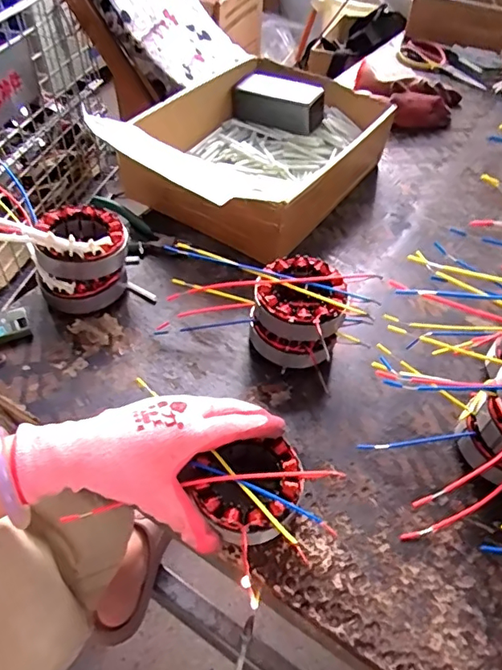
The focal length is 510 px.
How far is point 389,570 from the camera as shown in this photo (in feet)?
1.251

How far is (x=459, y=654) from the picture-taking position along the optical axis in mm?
345

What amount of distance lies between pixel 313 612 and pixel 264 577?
0.042m

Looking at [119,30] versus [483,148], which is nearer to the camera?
[483,148]

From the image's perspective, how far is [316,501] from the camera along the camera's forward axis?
41.5 cm

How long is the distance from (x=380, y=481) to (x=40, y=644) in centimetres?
31.9

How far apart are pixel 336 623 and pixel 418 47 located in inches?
42.27

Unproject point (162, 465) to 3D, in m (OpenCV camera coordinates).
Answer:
(-0.061, 0.090, 0.353)

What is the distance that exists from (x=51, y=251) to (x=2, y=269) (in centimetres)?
78.8

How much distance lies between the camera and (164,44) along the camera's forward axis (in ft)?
3.823

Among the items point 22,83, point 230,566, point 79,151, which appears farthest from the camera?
point 79,151

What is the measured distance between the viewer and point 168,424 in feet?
1.171

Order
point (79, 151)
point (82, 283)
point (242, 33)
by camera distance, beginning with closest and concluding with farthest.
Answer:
point (82, 283) < point (79, 151) < point (242, 33)

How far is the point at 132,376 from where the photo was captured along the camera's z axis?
1.580 ft

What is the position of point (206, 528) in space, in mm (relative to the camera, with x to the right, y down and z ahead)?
(-31, 138, 364)

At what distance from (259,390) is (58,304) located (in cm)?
22.2

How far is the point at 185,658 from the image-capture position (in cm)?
81.2

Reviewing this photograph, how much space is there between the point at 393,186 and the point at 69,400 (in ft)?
1.731

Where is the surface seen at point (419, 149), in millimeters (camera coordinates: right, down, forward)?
(266, -293, 791)

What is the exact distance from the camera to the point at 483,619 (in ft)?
1.186

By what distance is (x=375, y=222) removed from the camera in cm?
66.3

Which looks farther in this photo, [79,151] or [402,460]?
[79,151]

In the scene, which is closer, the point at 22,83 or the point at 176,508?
the point at 176,508
